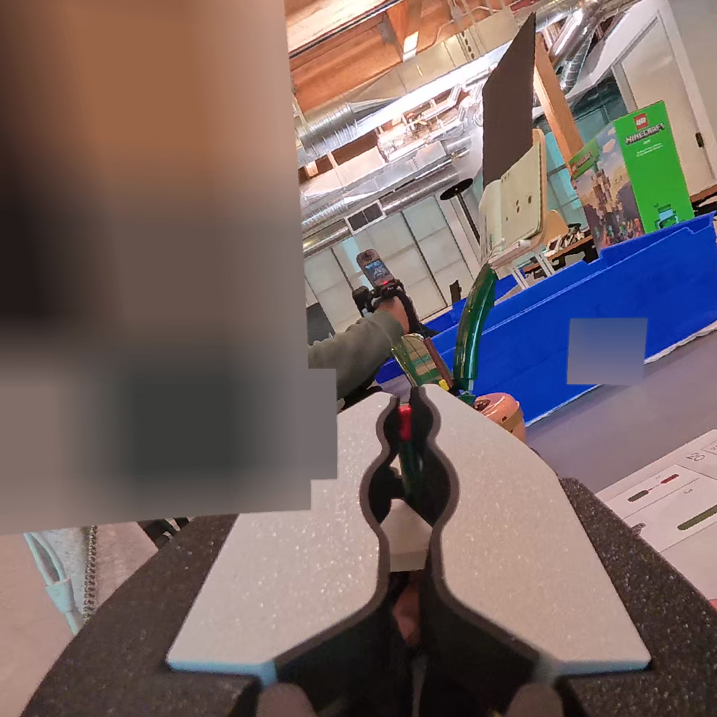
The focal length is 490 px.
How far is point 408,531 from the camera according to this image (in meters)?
0.134

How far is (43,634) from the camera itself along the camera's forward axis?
16.9cm

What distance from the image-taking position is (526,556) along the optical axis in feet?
0.233

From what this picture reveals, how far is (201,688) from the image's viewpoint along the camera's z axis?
0.188 ft

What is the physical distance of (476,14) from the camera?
5217 mm

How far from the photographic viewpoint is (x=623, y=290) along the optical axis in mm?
466

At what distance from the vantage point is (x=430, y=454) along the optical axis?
0.098 metres
